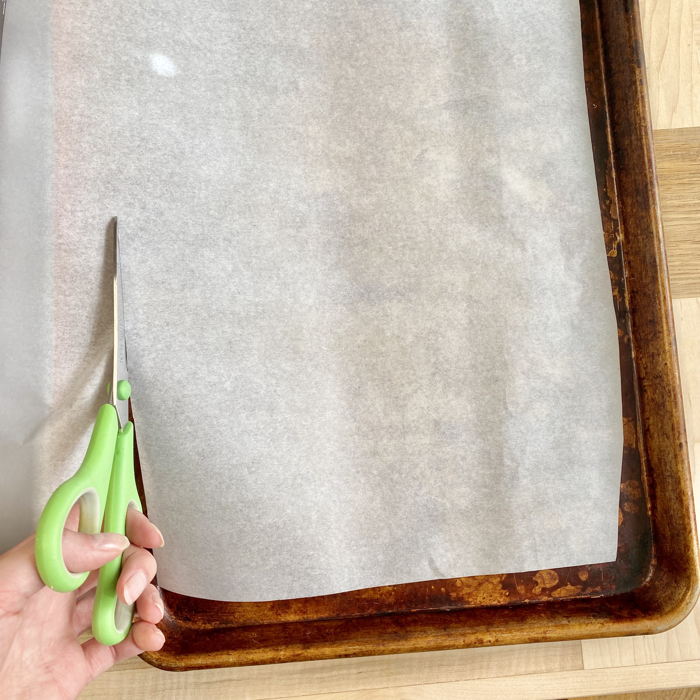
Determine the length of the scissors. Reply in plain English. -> 20.1 cm.
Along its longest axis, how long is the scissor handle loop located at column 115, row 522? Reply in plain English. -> Looks like 10.7 cm.
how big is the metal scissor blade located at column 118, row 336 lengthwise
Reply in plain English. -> I'd guess 11.1 cm.
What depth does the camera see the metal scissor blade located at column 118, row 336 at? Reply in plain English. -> Roughly 41.9 cm.
